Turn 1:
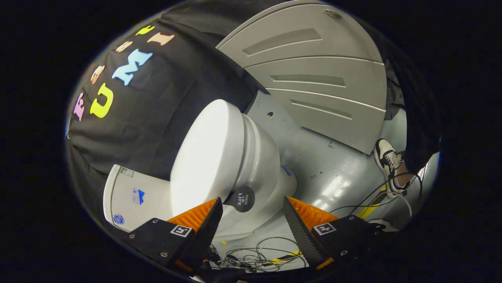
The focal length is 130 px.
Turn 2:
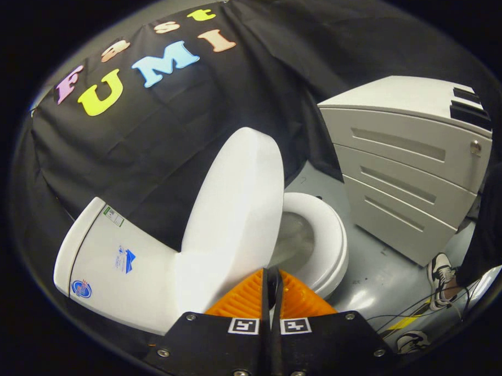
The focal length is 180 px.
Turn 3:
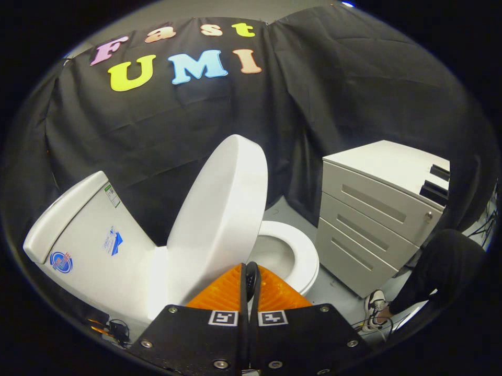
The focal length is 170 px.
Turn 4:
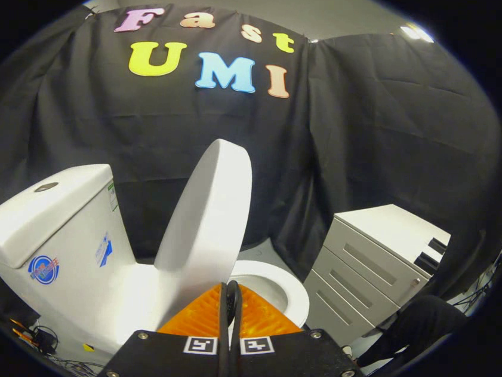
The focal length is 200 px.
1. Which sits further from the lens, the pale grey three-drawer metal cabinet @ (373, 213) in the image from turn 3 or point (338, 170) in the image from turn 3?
Point (338, 170) in the image from turn 3
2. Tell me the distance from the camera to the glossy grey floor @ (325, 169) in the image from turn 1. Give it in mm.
Roughly 452 millimeters
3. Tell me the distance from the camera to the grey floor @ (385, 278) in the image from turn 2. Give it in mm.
Roughly 397 millimeters
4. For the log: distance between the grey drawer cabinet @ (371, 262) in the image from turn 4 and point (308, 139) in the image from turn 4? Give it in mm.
Roughly 1043 millimeters
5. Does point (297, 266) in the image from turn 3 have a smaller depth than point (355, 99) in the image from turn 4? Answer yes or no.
Yes
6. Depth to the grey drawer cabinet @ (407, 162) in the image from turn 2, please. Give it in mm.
Roughly 229 millimeters
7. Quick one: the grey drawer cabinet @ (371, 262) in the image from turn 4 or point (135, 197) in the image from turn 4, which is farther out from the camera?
Point (135, 197) in the image from turn 4
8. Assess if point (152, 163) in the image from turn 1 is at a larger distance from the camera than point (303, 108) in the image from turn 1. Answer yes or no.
Yes
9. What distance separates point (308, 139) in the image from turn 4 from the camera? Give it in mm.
Roughly 1255 millimeters
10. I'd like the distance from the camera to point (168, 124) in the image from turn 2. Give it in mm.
Roughly 850 millimeters
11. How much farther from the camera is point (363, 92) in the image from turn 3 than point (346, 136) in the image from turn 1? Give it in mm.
292 millimeters
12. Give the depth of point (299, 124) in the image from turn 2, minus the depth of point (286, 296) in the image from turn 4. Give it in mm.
696 millimeters
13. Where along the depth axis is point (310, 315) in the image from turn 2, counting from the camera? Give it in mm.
Roughly 68 millimeters
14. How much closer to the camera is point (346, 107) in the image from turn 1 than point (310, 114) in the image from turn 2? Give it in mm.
776 millimeters
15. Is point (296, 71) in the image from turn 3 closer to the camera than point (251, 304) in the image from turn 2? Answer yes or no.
No
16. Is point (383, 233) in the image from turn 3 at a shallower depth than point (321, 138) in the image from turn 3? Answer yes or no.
Yes
